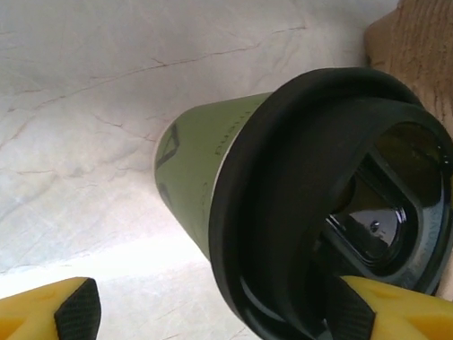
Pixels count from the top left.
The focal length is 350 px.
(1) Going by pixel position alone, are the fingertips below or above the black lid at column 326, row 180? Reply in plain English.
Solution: The fingertips appear below the black lid at column 326, row 180 in the camera image.
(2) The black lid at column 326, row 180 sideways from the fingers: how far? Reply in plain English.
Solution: Taken left-right from the claw, the black lid at column 326, row 180 is located 2.5 centimetres to the right.
